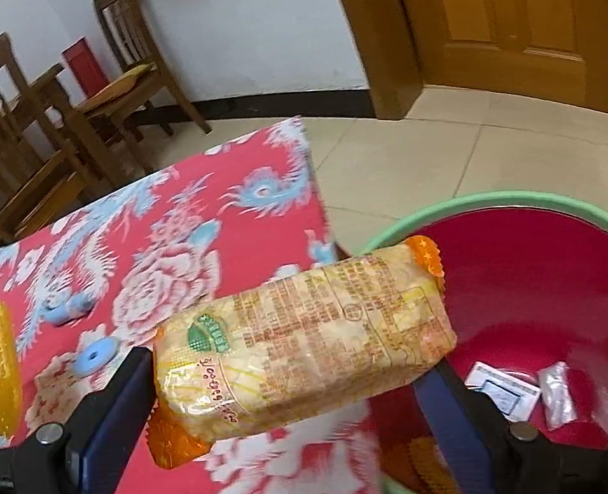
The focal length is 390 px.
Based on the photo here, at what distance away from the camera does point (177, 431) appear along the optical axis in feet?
0.31

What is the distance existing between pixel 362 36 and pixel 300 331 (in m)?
1.31

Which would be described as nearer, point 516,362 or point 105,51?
point 516,362

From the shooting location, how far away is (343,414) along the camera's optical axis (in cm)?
19.3

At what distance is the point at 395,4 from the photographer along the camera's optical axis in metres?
1.20

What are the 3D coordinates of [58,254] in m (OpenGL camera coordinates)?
(-0.317, -0.010, -0.436)

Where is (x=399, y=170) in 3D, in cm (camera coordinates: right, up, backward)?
(30.0, 24.0, -119.4)

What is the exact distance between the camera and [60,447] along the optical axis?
0.06m

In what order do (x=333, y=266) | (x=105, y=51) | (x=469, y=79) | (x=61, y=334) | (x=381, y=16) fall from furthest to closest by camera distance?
(x=105, y=51) > (x=469, y=79) > (x=381, y=16) > (x=61, y=334) > (x=333, y=266)

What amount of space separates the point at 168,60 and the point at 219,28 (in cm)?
45.5

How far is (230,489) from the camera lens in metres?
0.18

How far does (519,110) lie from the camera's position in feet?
3.85

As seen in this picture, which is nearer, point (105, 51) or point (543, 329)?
point (543, 329)

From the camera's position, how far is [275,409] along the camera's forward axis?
97 mm

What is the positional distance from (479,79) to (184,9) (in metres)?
1.28

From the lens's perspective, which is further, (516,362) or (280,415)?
(516,362)

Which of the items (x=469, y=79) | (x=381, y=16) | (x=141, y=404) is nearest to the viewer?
(x=141, y=404)

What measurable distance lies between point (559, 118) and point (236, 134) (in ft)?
4.53

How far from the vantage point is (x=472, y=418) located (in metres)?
0.08

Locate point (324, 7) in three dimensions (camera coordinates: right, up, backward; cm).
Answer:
(7.6, 82.5, -116.6)

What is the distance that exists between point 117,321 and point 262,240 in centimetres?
14.5

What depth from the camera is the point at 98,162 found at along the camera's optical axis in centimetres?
133.6

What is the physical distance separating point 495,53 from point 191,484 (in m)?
1.49
